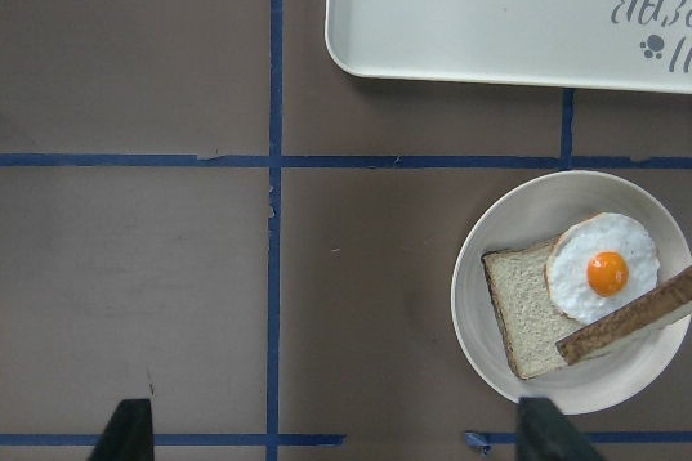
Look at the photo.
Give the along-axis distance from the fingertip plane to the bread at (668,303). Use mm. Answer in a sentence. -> The gripper's remaining advance to be level with the bread at (668,303) is 265 millimetres.
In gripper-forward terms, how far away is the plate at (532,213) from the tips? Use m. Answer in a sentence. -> Along where the gripper points, the separation between its tips and the plate at (532,213) is 0.332 metres.
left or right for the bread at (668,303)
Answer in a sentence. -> In this image, the bread at (668,303) sits on the gripper's right.
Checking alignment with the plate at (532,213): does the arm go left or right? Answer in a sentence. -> The plate at (532,213) lies to the gripper's right.
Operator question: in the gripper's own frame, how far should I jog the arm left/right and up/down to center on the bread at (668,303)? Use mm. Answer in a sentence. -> To center the bread at (668,303) on the tool axis, the gripper moves 262 millimetres to the right and 47 millimetres down.
